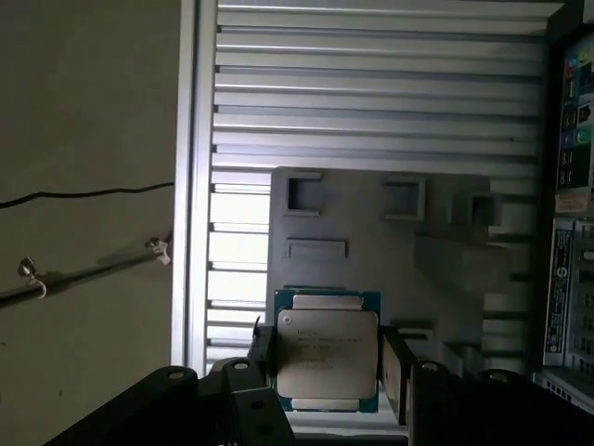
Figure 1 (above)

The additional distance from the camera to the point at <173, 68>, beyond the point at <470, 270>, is 96 cm.
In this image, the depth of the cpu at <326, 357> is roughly 16 cm.
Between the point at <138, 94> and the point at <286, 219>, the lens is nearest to the point at <286, 219>.
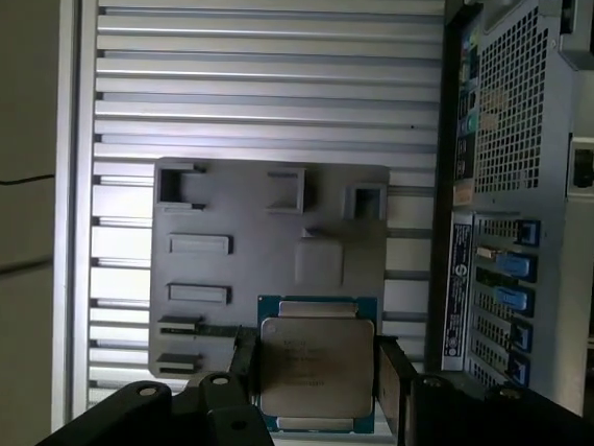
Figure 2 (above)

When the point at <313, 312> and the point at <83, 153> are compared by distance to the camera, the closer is the point at <313, 312>.
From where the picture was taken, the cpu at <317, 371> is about 16 cm away.
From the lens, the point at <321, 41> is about 38 cm away.
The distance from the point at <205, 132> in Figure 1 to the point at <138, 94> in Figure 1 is 99 cm.
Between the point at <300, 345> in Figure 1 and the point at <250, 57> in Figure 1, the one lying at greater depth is the point at <250, 57> in Figure 1.
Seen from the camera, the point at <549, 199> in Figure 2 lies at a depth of 23 cm.
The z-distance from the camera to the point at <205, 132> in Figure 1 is 37 cm.
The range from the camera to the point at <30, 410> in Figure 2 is 124 cm.
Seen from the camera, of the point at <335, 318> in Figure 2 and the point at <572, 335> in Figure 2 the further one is the point at <572, 335> in Figure 2.
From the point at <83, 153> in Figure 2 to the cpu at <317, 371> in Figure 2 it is 34 cm.
